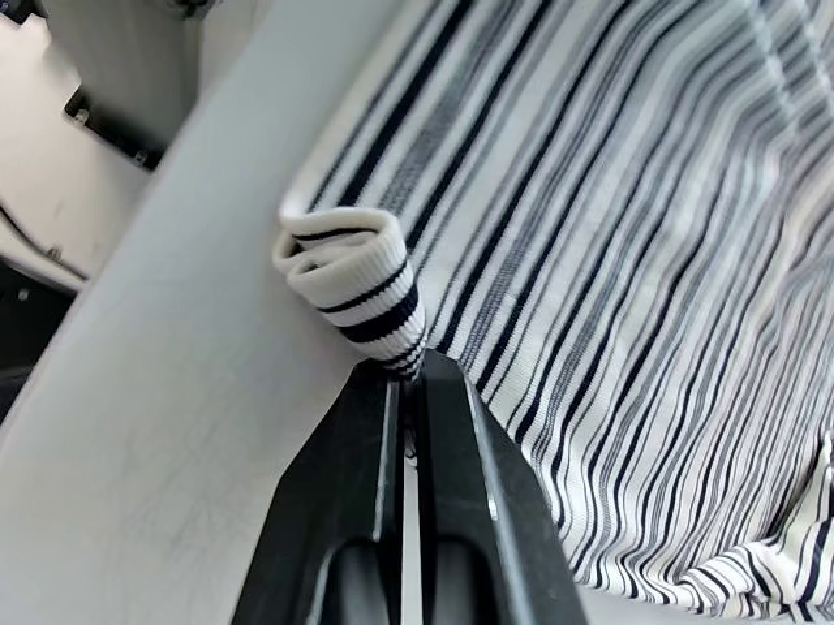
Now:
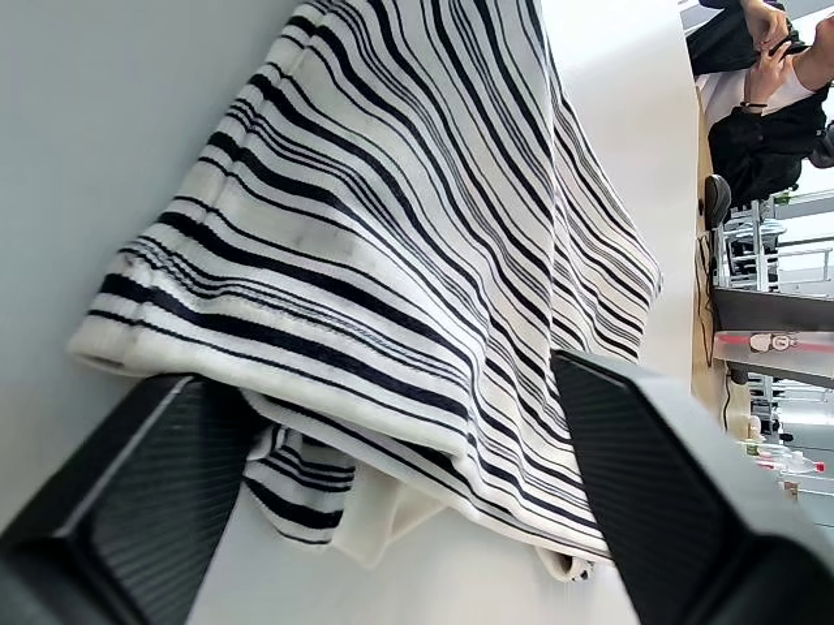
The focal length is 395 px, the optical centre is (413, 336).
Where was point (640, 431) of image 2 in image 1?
on the gripper
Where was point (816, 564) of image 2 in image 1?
on the gripper
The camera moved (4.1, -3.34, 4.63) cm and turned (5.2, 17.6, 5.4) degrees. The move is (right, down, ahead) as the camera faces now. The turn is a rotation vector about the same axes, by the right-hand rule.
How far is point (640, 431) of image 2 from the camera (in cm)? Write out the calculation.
Match in image 1: it moves with the camera, so can't triangulate
Depth ≈ 6.6 cm
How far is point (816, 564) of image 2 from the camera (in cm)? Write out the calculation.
Match in image 1: it moves with the camera, so can't triangulate
Depth ≈ 4.2 cm
